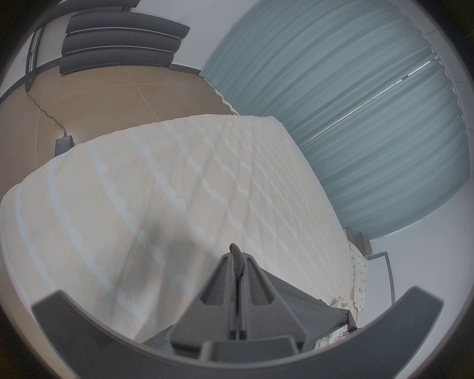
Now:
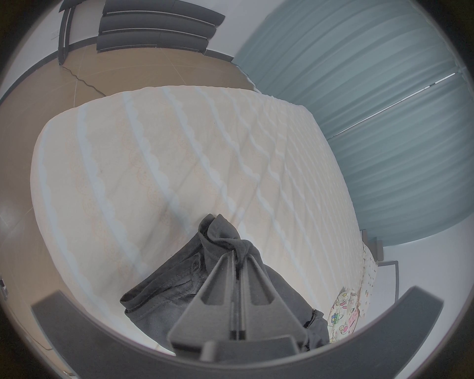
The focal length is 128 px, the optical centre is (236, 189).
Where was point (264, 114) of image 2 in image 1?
[223, 142]
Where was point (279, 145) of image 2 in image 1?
[243, 179]
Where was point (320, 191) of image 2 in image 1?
[296, 215]
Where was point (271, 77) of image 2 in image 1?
[240, 88]
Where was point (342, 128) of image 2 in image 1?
[315, 133]
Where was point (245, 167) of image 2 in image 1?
[196, 228]
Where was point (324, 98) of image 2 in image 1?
[294, 104]
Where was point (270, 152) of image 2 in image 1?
[231, 194]
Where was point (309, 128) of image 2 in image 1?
[280, 141]
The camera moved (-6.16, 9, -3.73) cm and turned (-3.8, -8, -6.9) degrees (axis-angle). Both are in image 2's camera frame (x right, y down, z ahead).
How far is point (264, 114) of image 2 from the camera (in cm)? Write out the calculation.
Match in image 1: (223, 142)
Lens distortion: too large to triangulate
Depth by eye ≈ 37.8 cm
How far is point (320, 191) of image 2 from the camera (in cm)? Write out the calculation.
Match in image 1: (296, 215)
Lens distortion: too large to triangulate
Depth by eye ≈ 46.0 cm
